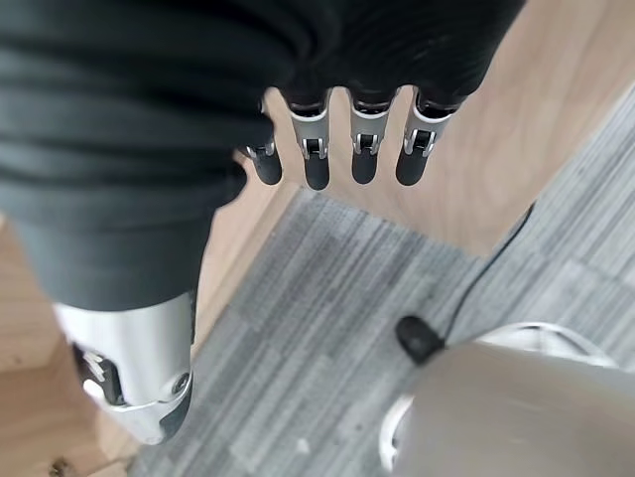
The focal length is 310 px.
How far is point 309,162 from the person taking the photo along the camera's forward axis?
0.554ft

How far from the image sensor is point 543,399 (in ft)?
0.70

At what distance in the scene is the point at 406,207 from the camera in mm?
494

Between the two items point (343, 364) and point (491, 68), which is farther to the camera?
point (343, 364)

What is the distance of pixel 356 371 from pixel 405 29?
0.65m

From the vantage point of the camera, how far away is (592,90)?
0.464 ft

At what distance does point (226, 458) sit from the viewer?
72.1 cm

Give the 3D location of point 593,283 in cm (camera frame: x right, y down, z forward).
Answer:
(48.4, 4.9, 51.4)

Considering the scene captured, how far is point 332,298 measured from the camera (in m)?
0.67

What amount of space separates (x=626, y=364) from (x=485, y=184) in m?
0.47

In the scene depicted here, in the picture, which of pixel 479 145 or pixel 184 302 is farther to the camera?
pixel 479 145

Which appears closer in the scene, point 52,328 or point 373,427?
point 373,427

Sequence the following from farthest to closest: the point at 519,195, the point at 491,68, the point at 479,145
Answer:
the point at 519,195 → the point at 479,145 → the point at 491,68

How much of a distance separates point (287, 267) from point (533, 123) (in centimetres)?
56.4

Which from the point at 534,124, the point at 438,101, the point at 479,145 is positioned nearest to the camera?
the point at 438,101

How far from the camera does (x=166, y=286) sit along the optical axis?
0.07 metres

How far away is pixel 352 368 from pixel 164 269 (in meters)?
0.63

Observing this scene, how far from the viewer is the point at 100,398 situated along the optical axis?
0.08 m

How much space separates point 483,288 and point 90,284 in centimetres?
63.3

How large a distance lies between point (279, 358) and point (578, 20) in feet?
2.23

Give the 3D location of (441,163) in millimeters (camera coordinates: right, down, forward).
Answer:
(130, -84, 291)

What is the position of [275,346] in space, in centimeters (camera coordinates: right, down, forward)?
(-5.7, 20.7, 70.3)

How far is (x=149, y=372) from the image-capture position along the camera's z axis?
0.08 metres
